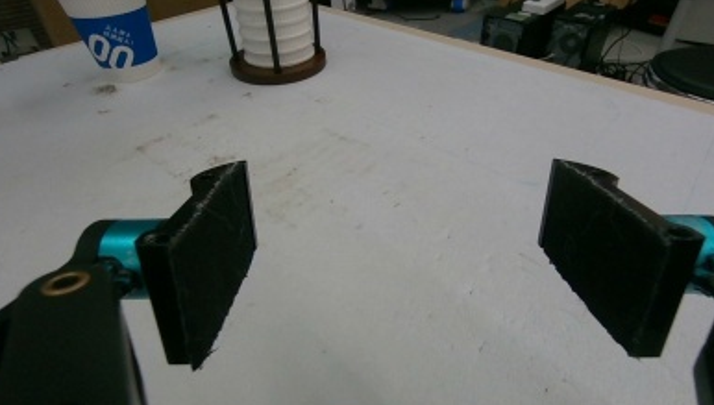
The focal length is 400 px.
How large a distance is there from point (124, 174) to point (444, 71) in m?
0.324

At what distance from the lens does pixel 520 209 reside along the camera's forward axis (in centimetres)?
26.2

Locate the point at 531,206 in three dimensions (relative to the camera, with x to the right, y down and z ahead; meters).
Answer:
(0.116, 0.002, 0.265)

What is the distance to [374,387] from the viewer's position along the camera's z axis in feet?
0.583

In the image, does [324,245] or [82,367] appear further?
[324,245]

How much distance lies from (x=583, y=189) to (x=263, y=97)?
0.357 meters

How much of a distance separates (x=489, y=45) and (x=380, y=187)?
58.90 inches

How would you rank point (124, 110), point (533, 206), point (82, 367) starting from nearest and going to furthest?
1. point (82, 367)
2. point (533, 206)
3. point (124, 110)

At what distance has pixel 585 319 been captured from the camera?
0.652 ft

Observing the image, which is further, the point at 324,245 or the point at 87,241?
the point at 324,245

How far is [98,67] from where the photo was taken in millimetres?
478

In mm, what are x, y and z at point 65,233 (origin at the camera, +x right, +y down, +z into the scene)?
(-188, 20, 262)

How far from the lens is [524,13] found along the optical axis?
1481mm

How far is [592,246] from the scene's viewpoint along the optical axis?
0.089 metres

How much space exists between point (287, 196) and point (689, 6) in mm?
1715

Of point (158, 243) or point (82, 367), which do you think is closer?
point (82, 367)

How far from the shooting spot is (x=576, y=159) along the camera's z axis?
302 mm

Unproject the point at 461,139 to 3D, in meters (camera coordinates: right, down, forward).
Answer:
(0.086, -0.052, 0.329)

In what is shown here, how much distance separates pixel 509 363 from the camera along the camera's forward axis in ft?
0.600

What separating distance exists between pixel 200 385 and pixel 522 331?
15.4 cm

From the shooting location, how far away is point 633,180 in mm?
281

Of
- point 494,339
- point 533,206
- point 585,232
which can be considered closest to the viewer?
point 585,232

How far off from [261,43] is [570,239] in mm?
390
